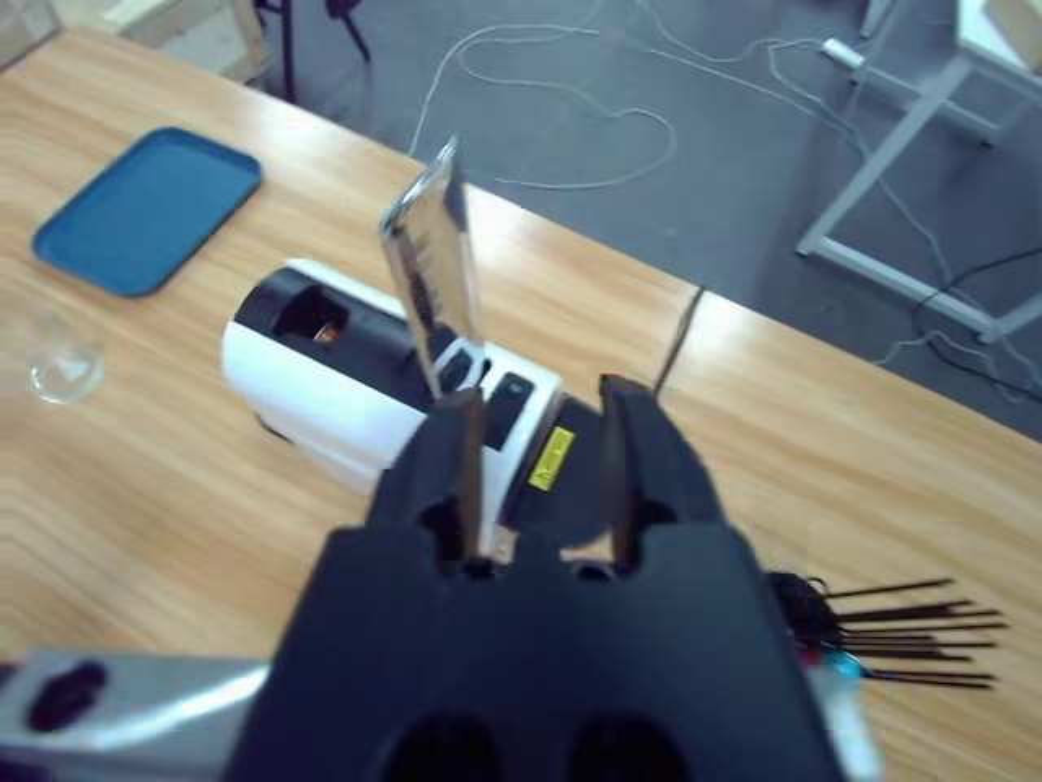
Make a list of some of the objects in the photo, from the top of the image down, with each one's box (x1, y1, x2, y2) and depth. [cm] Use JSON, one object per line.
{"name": "white metal frame table", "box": [796, 0, 1042, 344], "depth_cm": 102.2}
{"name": "white power strip", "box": [821, 37, 865, 70], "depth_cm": 228.7}
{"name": "blue tray", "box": [33, 127, 262, 297], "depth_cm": 55.1}
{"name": "white and black machine", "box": [221, 138, 562, 547], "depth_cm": 28.1}
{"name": "clear glass cup", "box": [0, 287, 104, 404], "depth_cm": 47.9}

